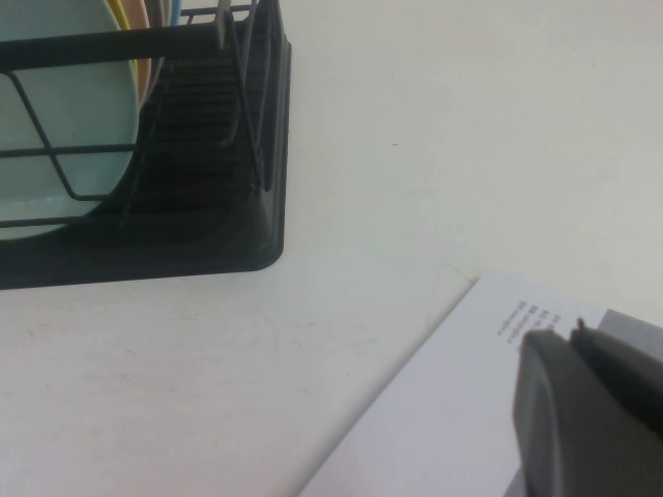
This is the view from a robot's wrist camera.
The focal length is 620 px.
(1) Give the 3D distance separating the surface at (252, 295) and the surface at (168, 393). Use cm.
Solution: approx 6.8 centimetres
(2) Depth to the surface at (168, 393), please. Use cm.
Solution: 28.0 centimetres, roughly.
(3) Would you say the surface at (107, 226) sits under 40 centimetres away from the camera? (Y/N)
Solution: Y
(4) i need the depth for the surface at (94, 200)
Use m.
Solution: I'd estimate 0.328 metres.
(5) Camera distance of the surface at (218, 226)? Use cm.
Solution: The camera is 32.9 centimetres from the surface at (218, 226).
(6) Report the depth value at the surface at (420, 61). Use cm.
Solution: That's 49.1 centimetres.
